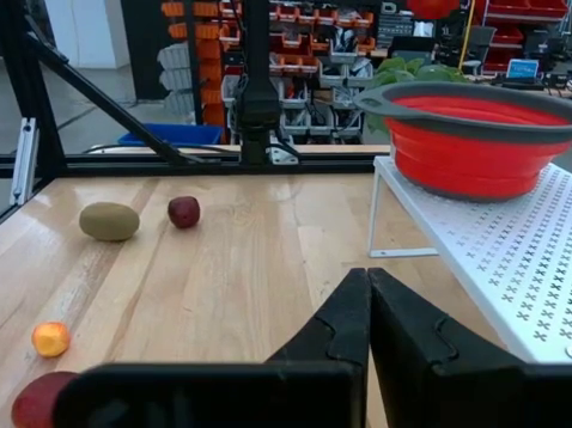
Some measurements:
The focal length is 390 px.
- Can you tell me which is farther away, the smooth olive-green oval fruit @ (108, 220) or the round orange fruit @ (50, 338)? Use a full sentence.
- Measured from the camera, the farther of the smooth olive-green oval fruit @ (108, 220) and the round orange fruit @ (50, 338) is the smooth olive-green oval fruit.
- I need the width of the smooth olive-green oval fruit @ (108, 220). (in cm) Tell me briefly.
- The smooth olive-green oval fruit @ (108, 220) is roughly 5.1 cm across.
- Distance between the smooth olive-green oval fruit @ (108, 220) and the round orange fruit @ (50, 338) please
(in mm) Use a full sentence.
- Measured point to point, the smooth olive-green oval fruit @ (108, 220) and the round orange fruit @ (50, 338) are 196 mm apart.
